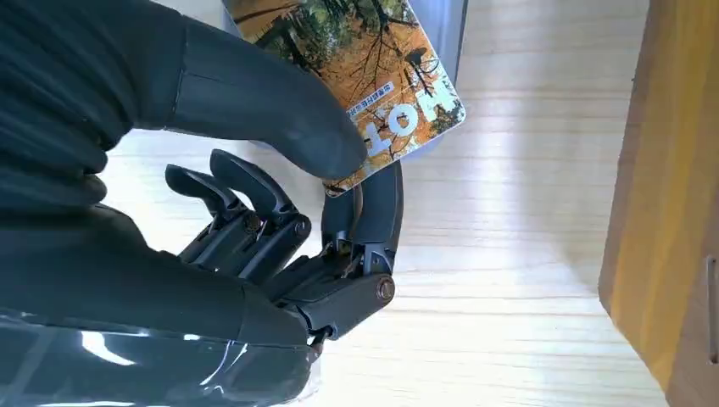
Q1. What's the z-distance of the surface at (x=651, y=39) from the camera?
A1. The surface at (x=651, y=39) is at a depth of 105 millimetres.

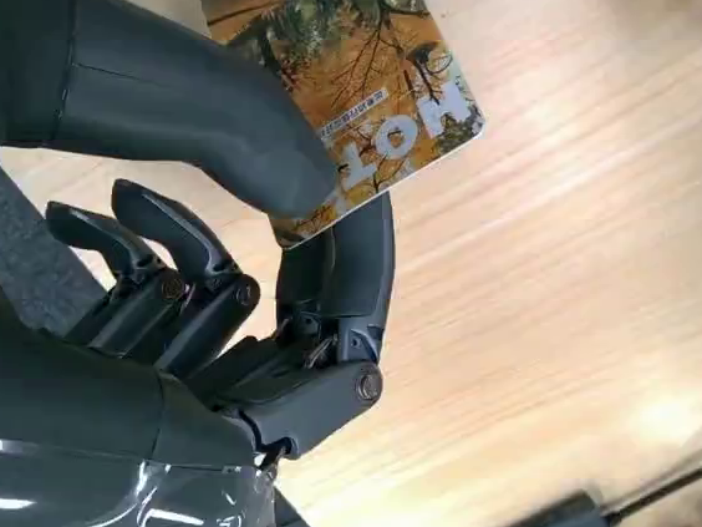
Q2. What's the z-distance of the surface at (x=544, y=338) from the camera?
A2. The surface at (x=544, y=338) is at a depth of 256 millimetres.

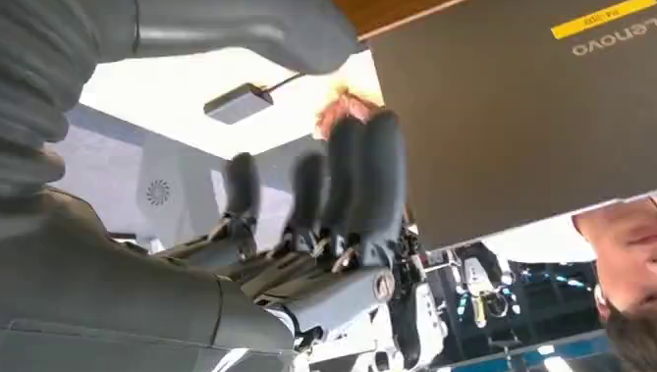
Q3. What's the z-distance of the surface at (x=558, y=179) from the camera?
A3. The surface at (x=558, y=179) is at a depth of 279 millimetres.

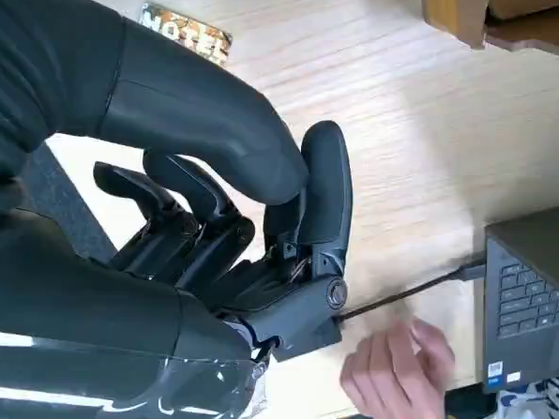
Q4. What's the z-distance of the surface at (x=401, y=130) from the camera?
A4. The surface at (x=401, y=130) is at a depth of 279 millimetres.

